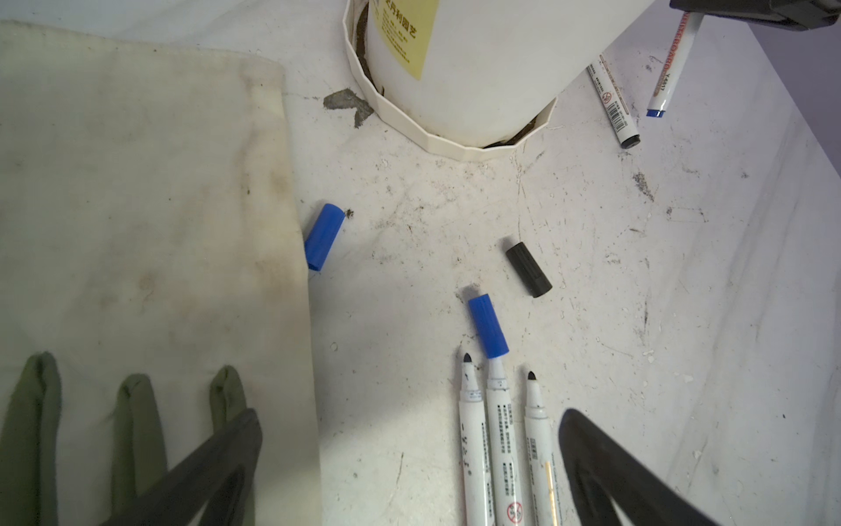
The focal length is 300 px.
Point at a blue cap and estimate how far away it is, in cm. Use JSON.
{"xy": [492, 336], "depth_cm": 17.2}
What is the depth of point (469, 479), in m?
0.15
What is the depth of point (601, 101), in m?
0.27
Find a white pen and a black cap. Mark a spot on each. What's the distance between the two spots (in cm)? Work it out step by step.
White pen: at (538, 426), depth ≈ 16.6 cm
Black cap: at (530, 272), depth ≈ 19.0 cm
Difference across the image ≈ 8.0 cm
Depth difference = 19.0 − 16.6 = 2.4 cm
Straight-line distance = √(difference across the image² + depth difference²) = √(8.0² + 2.4²) = 8.4 cm
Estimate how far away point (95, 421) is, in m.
0.12
